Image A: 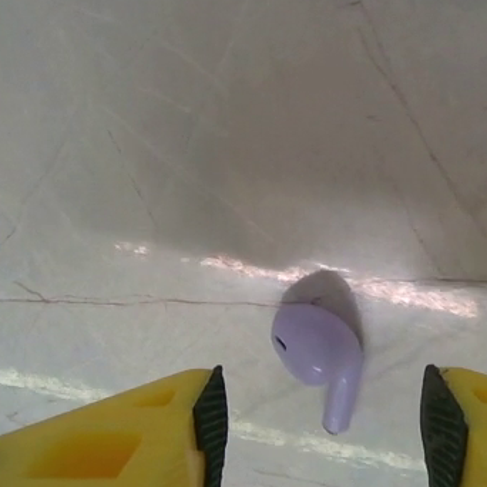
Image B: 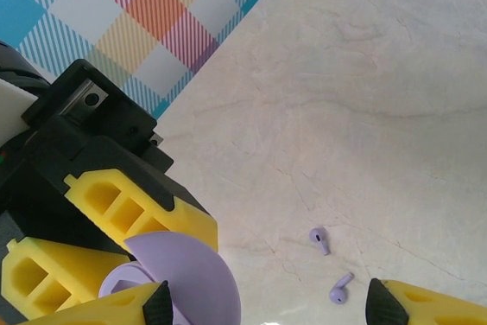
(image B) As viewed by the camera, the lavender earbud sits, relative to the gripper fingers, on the right.
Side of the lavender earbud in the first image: right.
